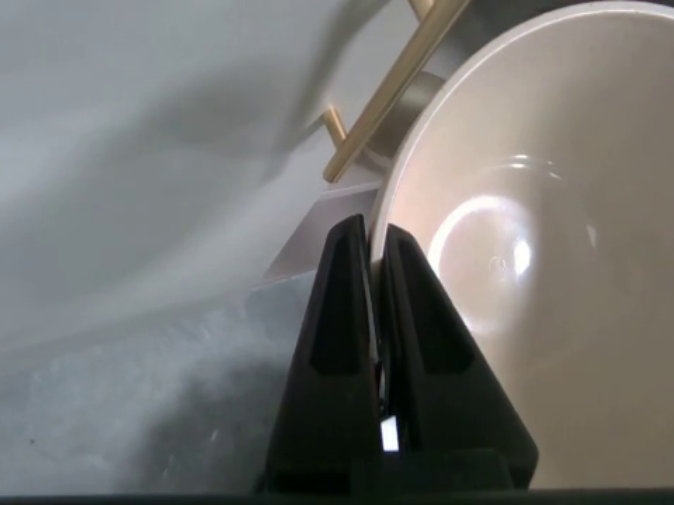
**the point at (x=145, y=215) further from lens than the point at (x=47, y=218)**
Yes

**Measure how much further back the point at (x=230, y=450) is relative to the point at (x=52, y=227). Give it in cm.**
48.1 centimetres

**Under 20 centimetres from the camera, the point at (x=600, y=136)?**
Yes

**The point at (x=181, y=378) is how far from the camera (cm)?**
72.7 centimetres

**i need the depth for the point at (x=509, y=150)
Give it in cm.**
16.8 centimetres

